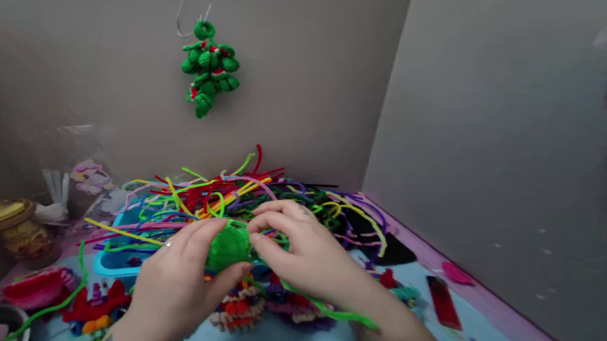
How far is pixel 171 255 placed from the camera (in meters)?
0.199

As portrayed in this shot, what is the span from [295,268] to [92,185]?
469 mm

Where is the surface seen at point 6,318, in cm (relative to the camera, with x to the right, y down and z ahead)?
(-46.1, 32.9, 27.5)

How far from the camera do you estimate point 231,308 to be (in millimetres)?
331

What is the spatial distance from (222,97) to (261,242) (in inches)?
15.94

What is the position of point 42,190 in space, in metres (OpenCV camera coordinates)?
(-0.539, 0.065, 0.375)

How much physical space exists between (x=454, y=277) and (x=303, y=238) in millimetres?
365

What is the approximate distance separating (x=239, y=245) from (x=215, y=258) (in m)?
0.030

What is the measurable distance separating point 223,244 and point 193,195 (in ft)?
0.759

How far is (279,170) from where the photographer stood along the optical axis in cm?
54.7

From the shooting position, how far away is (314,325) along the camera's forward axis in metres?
0.368

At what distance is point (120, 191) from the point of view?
459mm

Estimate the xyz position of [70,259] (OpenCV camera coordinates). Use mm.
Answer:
(-446, 246, 375)

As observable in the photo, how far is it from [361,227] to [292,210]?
1.032 ft

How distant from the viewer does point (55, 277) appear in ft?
0.912

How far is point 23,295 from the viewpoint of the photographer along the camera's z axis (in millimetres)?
245

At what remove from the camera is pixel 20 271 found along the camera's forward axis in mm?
322

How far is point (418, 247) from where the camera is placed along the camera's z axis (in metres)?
0.559
